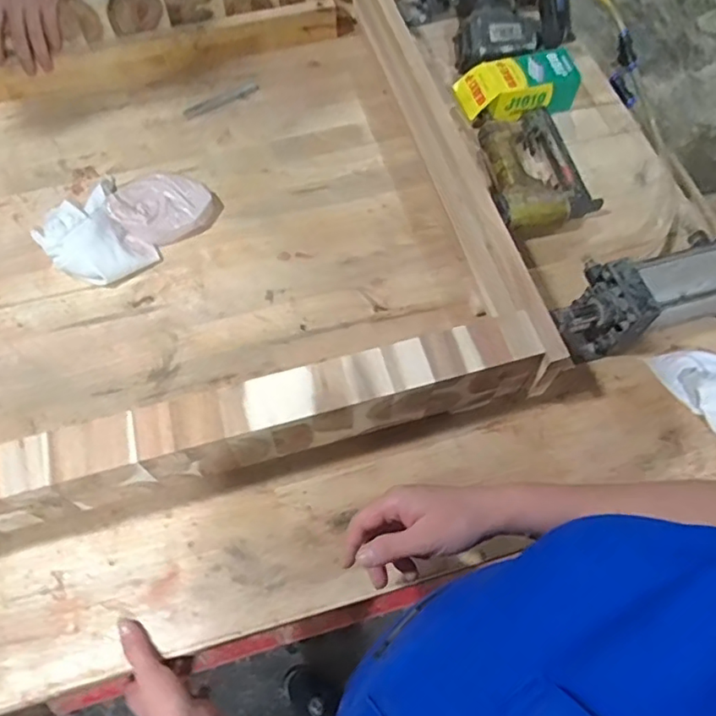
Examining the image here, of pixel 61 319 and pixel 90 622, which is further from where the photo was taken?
pixel 61 319

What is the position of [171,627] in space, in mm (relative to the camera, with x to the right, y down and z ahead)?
(-176, 255, 528)

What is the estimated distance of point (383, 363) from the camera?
0.547 meters

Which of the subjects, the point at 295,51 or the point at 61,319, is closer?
the point at 61,319

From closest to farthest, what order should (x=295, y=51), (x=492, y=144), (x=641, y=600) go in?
1. (x=641, y=600)
2. (x=492, y=144)
3. (x=295, y=51)

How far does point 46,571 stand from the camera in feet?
1.815

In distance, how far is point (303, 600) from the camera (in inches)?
21.46

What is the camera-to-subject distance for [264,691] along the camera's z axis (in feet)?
3.947

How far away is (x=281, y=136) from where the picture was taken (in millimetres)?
813

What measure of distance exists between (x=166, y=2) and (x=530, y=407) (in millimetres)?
714

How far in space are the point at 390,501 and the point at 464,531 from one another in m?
0.064

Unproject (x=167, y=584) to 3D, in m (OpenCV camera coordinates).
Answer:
(-0.185, 0.221, 0.549)

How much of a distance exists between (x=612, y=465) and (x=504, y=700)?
0.435m

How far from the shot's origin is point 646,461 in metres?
0.610

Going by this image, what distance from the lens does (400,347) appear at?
21.90 inches

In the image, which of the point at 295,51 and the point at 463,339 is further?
the point at 295,51

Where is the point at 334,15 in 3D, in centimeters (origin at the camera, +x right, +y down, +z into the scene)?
(-3.4, -49.2, 87.1)

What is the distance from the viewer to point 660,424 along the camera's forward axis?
631 mm

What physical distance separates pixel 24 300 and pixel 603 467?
0.694 meters

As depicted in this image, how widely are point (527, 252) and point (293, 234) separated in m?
0.297

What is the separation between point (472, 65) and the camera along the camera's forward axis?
82.9 cm

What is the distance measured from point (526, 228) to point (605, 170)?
174 mm

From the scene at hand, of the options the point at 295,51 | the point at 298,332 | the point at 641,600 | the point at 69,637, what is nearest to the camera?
the point at 641,600
